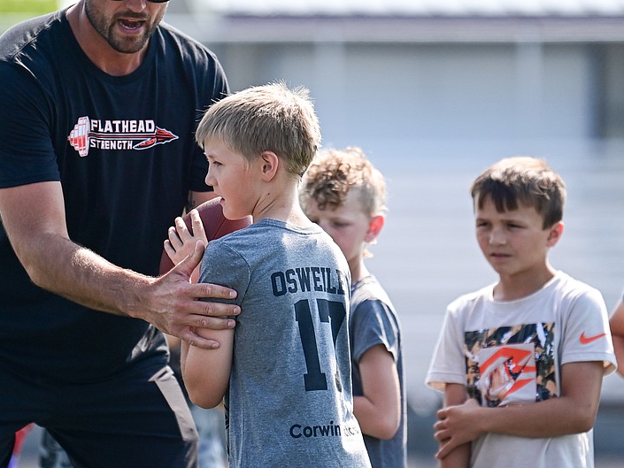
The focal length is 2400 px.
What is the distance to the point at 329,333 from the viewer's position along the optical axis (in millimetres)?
5918

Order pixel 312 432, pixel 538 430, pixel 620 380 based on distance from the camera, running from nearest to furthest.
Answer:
pixel 312 432 < pixel 538 430 < pixel 620 380

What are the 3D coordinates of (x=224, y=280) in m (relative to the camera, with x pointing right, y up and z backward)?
(-0.21, -0.11, -5.78)

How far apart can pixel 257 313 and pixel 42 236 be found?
122 cm

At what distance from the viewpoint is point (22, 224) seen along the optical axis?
6.93 meters

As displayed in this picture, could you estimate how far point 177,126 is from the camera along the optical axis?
7.69m

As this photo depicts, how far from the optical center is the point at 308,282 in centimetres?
587

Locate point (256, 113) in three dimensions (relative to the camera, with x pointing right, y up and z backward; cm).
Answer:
(-14, 30, -595)

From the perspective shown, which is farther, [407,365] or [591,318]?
[407,365]

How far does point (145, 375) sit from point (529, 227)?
53.0 inches

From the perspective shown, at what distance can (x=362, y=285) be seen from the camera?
25.2ft

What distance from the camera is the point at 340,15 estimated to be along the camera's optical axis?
29.9m

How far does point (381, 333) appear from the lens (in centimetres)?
734

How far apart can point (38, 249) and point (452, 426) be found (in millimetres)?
1614

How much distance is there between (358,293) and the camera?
7572 mm

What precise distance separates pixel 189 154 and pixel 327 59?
70.7ft

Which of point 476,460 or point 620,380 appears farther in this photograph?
point 620,380

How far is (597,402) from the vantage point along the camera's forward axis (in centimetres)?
749

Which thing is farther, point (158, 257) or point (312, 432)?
point (158, 257)

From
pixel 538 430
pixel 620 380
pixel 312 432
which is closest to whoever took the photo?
pixel 312 432

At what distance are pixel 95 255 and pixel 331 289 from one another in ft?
3.06

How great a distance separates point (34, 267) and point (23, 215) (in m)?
0.20

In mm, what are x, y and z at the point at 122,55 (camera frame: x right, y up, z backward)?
(-588, 555, -7457)
